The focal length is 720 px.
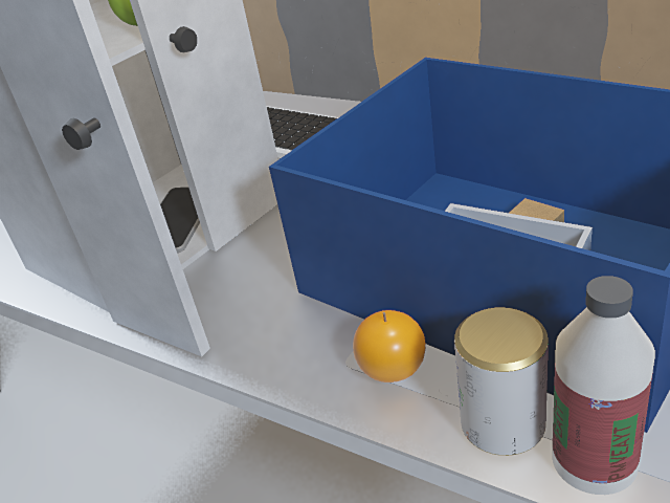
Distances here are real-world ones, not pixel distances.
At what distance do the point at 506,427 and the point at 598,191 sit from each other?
38.7 cm

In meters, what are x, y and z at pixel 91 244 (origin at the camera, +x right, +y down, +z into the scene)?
(-0.260, -0.007, 0.769)

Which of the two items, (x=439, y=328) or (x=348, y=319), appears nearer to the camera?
(x=439, y=328)

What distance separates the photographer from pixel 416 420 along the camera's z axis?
0.665m

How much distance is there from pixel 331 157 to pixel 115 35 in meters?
0.285

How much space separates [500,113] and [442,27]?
369 millimetres

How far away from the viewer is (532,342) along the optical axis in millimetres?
569

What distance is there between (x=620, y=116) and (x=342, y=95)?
683 mm

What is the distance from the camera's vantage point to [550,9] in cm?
108.7

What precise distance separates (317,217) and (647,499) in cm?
39.1

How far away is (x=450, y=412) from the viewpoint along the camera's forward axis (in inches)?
26.24

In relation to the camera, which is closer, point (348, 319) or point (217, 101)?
point (348, 319)

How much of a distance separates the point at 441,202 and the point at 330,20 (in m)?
0.524

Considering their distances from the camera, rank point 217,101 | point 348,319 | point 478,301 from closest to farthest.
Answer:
1. point 478,301
2. point 348,319
3. point 217,101

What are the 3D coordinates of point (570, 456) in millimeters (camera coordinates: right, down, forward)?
(185, 161, 566)

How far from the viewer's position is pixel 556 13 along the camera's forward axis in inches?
42.69

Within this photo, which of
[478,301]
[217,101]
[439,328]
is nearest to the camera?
[478,301]

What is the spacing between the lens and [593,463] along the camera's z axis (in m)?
0.555

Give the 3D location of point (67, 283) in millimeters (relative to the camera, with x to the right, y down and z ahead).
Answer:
(-337, 40, 907)

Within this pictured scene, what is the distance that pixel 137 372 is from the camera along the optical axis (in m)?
2.066

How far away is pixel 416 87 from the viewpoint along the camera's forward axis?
2.991ft

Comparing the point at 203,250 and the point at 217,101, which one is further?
the point at 203,250

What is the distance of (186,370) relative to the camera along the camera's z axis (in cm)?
76.7
